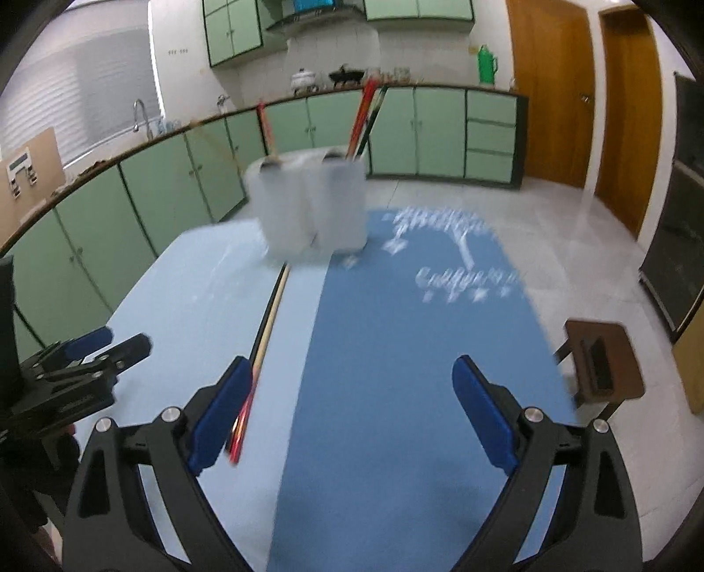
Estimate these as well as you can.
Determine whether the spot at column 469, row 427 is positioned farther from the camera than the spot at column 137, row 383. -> no
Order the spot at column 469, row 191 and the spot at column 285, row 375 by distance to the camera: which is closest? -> the spot at column 285, row 375
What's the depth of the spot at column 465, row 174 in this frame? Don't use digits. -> one hundred seventy-nine centimetres
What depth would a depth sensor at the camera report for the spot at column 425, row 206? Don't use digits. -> one hundred fifty-eight centimetres
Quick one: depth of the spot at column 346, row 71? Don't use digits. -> one hundred sixty-five centimetres
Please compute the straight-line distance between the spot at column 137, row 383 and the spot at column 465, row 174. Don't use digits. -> two hundred fifteen centimetres
